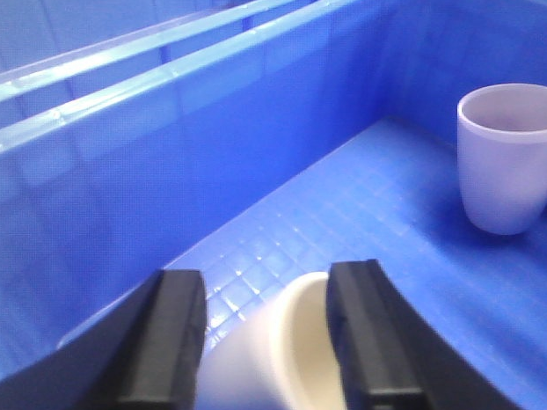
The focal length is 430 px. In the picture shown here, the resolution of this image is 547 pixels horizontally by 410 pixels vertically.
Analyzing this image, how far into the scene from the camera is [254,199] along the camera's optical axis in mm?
381

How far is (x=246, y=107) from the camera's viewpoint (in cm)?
29.9

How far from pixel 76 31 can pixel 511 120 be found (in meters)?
0.49

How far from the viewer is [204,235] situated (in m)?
0.35

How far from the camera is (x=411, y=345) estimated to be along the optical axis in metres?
0.08

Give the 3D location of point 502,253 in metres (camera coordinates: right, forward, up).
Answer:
(0.187, 0.362, -0.040)

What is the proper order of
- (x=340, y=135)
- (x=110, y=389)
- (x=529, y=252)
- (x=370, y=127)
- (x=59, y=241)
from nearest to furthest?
(x=110, y=389)
(x=59, y=241)
(x=529, y=252)
(x=340, y=135)
(x=370, y=127)

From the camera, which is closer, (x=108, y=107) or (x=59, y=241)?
(x=108, y=107)

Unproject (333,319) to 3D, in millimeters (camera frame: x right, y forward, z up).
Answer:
(14, 101, -26)

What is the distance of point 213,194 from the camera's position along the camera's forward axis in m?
0.33

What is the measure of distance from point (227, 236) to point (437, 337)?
0.936ft

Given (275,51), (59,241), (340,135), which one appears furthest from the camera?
(340,135)

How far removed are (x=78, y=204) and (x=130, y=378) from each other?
18.9 centimetres

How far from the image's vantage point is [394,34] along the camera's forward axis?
390mm

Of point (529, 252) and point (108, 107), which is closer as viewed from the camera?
point (108, 107)

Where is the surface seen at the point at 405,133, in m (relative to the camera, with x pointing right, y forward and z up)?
(0.139, 0.457, 0.076)

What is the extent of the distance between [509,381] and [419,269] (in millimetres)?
94

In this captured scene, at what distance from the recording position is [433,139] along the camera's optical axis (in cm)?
45.1

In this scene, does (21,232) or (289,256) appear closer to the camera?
(21,232)

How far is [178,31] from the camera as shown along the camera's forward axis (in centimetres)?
28.4

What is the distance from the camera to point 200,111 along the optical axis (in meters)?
0.27

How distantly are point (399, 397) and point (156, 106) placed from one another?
8.30 inches
